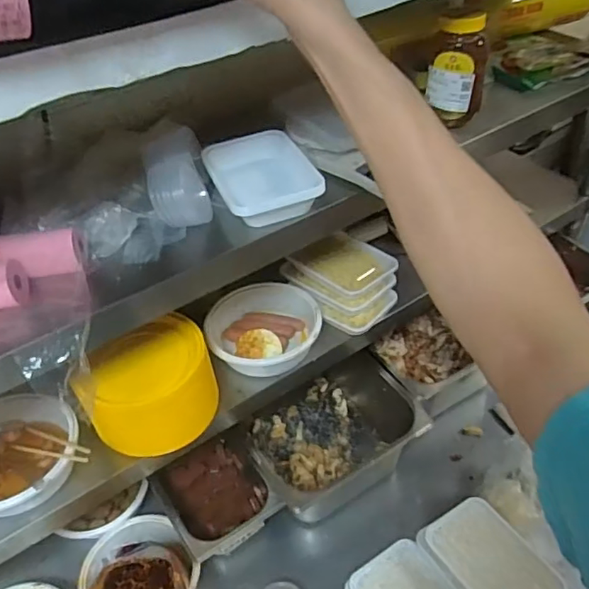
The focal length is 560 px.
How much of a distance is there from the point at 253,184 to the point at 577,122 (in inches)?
48.68

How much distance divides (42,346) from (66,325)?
1.19 inches

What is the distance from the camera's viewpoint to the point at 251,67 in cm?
87.0

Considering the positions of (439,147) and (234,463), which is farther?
(234,463)

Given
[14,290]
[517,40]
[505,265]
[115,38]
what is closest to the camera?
[505,265]

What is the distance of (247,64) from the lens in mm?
869

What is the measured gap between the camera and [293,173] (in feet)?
2.338

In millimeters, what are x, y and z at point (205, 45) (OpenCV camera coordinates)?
(-74, -210, 501)

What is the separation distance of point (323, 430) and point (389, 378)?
179 mm

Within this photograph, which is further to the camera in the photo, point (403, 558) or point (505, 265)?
point (403, 558)

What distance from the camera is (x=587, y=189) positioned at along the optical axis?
3.660 feet

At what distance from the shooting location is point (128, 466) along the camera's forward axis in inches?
29.13

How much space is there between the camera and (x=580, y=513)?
27.2cm

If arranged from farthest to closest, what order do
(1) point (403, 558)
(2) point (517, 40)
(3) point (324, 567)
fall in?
(2) point (517, 40) → (3) point (324, 567) → (1) point (403, 558)

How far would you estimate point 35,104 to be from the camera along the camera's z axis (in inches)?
17.45

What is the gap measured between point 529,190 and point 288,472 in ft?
2.514

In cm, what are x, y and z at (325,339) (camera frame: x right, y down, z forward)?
(5.1, 7.4, 86.9)

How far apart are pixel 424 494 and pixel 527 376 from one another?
666 millimetres

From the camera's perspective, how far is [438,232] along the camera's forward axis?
13.93 inches

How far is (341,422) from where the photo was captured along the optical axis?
1019 mm

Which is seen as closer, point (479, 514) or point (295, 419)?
point (479, 514)

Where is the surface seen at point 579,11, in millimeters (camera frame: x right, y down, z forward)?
(524, -512, 1052)

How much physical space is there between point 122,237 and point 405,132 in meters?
0.402
